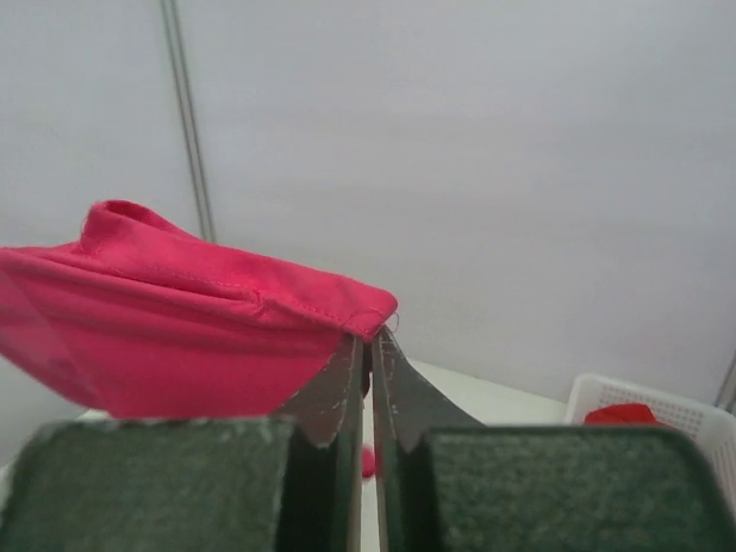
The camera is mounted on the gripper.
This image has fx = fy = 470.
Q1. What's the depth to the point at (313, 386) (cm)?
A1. The point at (313, 386) sits about 9.4 cm away.

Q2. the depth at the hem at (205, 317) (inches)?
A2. It's 6.3 in away.

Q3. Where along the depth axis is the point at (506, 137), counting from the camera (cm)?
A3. Approximately 81.2 cm.

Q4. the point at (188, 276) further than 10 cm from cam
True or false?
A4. True

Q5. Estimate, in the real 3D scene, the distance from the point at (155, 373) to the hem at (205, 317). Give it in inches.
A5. I'd say 1.5 in.

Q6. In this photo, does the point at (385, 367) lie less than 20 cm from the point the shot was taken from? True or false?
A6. True

